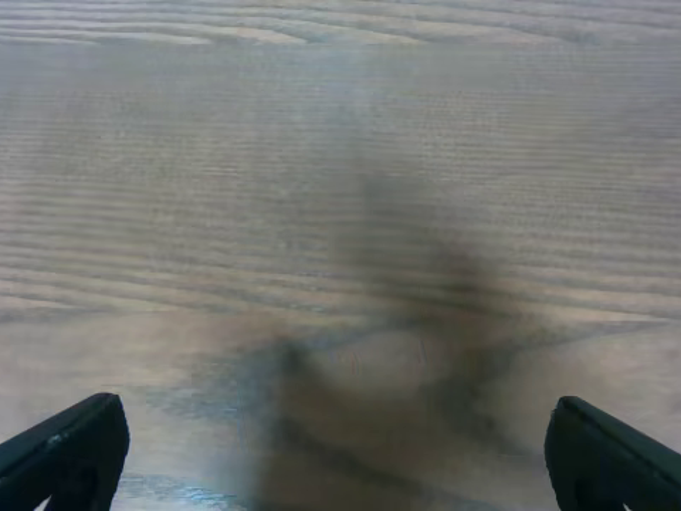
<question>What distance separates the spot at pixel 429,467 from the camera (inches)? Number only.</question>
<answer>7.0</answer>
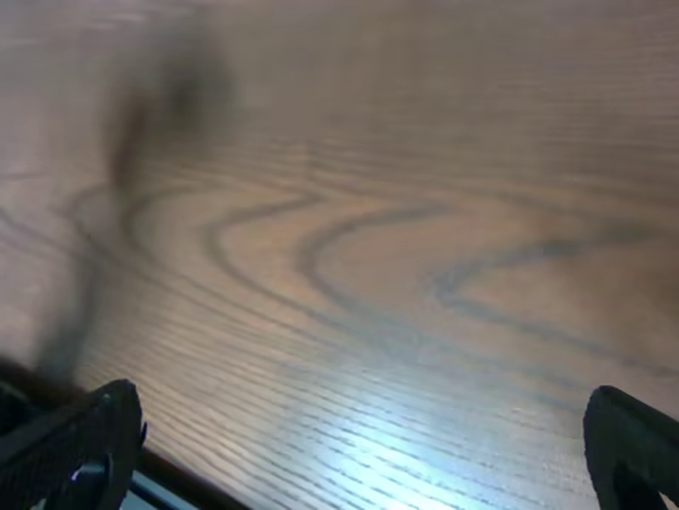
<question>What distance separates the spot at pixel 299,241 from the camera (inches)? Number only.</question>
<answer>12.4</answer>
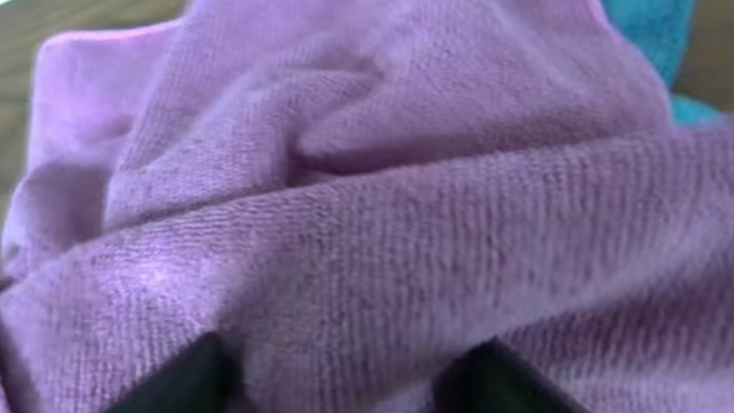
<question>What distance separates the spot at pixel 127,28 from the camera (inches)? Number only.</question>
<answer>7.9</answer>
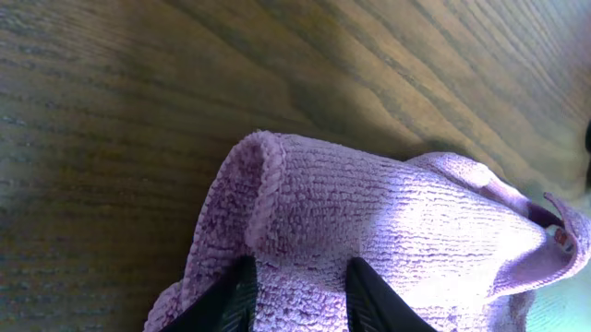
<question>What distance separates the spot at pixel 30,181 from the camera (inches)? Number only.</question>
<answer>2.6</answer>
